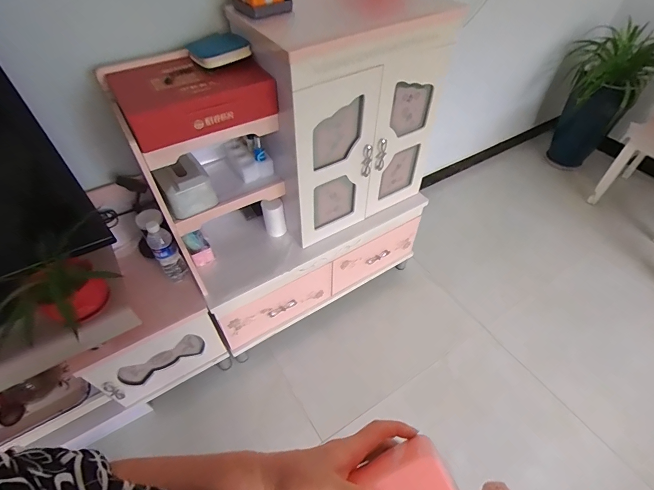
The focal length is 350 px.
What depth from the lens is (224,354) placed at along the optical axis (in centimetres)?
126.3

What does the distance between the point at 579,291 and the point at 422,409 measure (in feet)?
3.49

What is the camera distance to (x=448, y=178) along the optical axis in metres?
2.15

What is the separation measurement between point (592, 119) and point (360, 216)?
59.77 inches

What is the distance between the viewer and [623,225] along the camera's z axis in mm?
1841

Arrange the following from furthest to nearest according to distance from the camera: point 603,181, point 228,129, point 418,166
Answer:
point 603,181 > point 418,166 > point 228,129

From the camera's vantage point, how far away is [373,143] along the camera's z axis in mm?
1012

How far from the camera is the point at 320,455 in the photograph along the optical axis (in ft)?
1.01

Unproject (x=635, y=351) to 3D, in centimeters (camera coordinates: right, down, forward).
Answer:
(139.4, 48.1, 158.7)

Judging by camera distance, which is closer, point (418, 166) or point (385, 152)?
point (385, 152)

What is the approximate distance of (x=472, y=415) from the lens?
4.345 feet

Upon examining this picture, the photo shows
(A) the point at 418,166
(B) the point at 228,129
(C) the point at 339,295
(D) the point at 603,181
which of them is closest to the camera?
(B) the point at 228,129

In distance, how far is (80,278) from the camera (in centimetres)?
78.1

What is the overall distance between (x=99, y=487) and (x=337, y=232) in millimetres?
998

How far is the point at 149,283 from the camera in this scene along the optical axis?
1092mm

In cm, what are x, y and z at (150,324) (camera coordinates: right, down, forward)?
(-49.1, 22.1, 98.1)

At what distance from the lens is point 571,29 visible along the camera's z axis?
1875 mm

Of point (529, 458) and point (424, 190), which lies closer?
point (529, 458)

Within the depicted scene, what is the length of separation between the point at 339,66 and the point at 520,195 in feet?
5.54

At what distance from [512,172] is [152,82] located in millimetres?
2061

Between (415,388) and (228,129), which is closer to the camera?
(228,129)

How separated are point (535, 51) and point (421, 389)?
1881mm

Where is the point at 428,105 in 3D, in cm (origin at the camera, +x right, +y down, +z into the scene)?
(30.7, -42.2, 105.9)
